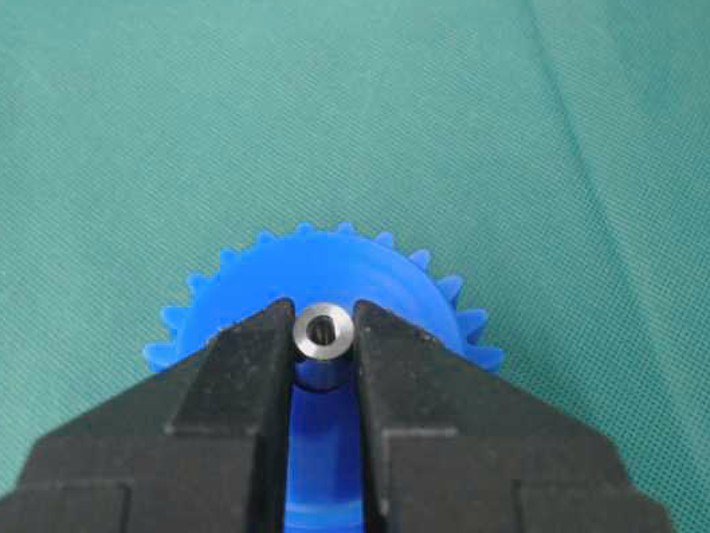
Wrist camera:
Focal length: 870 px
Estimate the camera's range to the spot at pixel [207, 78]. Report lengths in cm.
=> about 25.8 centimeters
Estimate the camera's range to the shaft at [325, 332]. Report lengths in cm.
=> about 14.7 centimeters
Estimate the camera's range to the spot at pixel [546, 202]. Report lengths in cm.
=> about 24.0 centimeters
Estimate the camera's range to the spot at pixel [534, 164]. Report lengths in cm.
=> about 24.5 centimeters
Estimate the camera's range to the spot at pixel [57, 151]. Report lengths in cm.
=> about 24.7 centimeters
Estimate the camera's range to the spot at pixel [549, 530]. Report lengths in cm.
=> about 7.9 centimeters
